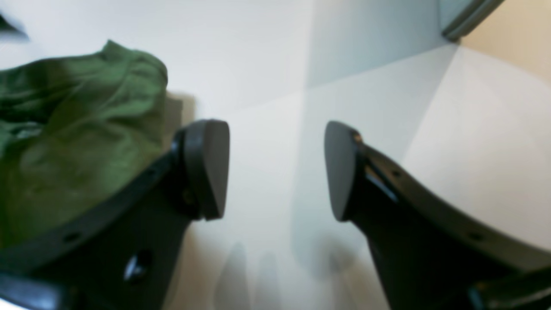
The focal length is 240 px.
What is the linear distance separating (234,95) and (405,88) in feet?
0.59

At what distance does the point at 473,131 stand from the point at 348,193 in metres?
0.25

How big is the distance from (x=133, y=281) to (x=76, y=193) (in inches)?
5.69

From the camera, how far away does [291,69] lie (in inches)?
9.63

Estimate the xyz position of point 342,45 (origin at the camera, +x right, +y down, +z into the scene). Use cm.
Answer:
(7.2, -12.0, 25.8)

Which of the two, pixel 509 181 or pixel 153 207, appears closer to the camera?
pixel 153 207

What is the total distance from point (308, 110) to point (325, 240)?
0.12 m

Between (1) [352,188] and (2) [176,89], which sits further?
(2) [176,89]

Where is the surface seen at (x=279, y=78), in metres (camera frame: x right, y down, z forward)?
(0.004, -0.079, 0.241)

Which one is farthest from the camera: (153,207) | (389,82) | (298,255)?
(389,82)

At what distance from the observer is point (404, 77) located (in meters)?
0.26

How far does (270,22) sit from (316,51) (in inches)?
2.36

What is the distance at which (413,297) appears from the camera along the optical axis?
6.4cm

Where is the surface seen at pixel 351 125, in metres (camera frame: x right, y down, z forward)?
(0.076, -0.030, 0.236)

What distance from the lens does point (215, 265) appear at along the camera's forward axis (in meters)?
0.19

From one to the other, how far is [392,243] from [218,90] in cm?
20.6

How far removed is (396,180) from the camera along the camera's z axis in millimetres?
71

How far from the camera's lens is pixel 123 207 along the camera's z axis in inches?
2.42

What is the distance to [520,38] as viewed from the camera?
28.7 cm

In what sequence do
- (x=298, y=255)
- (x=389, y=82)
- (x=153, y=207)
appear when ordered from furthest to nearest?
(x=389, y=82) > (x=298, y=255) > (x=153, y=207)

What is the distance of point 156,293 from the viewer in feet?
0.24

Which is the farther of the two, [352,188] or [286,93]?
[286,93]

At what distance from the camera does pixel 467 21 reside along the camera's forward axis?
0.25m
